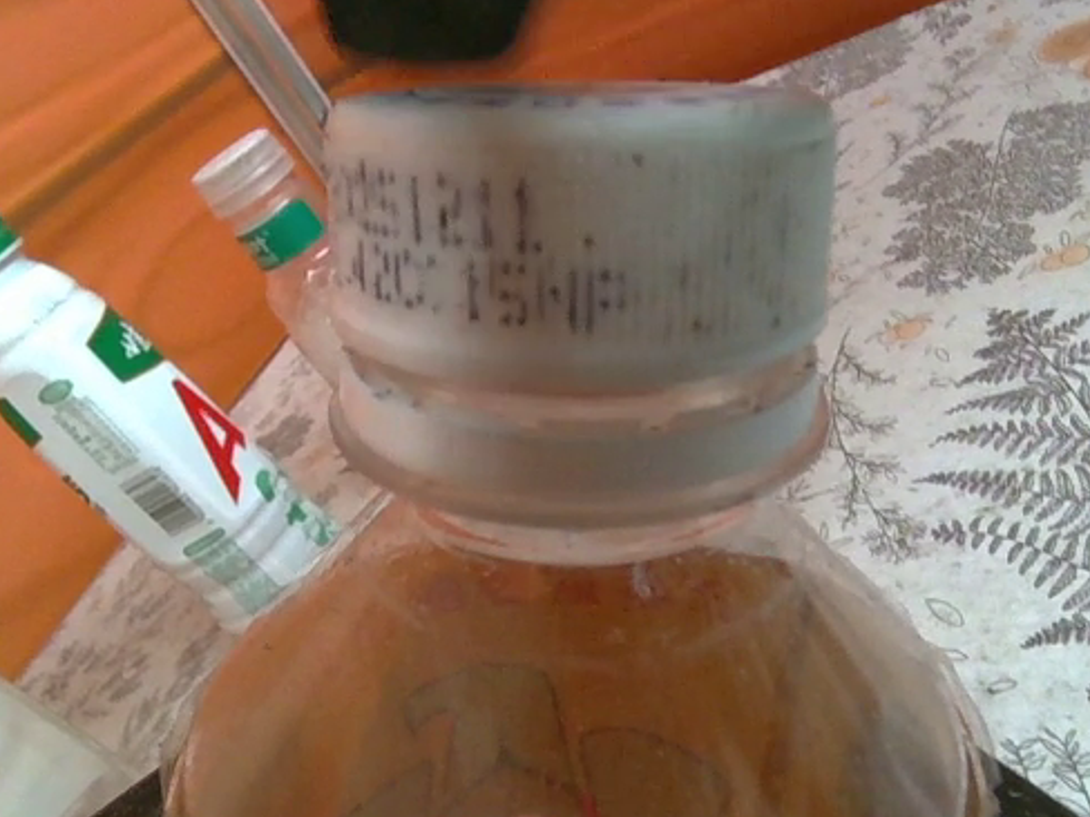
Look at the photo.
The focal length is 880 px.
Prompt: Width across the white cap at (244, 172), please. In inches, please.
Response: roughly 1.0in

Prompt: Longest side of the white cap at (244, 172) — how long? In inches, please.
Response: About 1.5in, I think.

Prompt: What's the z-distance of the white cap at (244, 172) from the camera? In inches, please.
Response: Maybe 14.0in.

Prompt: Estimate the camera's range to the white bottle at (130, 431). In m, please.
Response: It's 0.313m away.

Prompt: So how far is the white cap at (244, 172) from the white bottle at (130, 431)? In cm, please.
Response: Somewhere around 11.9cm.

